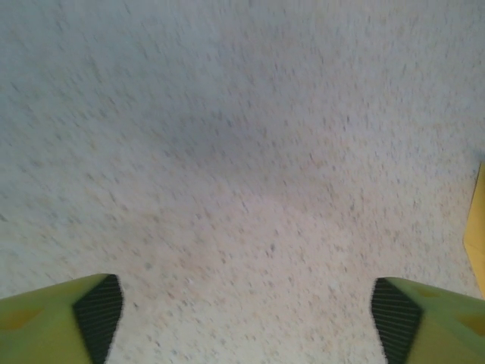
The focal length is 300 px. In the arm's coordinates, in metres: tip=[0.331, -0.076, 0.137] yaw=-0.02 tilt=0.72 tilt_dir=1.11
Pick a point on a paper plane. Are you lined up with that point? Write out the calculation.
Paper plane: pixel (477, 227)
Spot straight below the gripper: (183, 256)
Error right in the picture ≈ 0.309 m
Error up in the picture ≈ 0.022 m
Picture right, in the arm's axes = (cos(yaw), sin(yaw)) = (cos(-0.02), sin(-0.02)) = (1.000, -0.020)
Picture up, in the arm's axes = (-sin(yaw), cos(yaw)) = (0.020, 1.000)
Move = error right × picture right + error up × picture up = 0.309 × (1.000, -0.020) + 0.022 × (0.020, 1.000) = (0.309, 0.016) m
Goal = tip + move = (0.331, -0.076) + (0.309, 0.016) = (0.640, -0.060) m
Distance to move = √(0.309² + 0.016²) = 0.309 m
Lined up (within 0.02 m)? 0.309 ≥ 0.02, so no
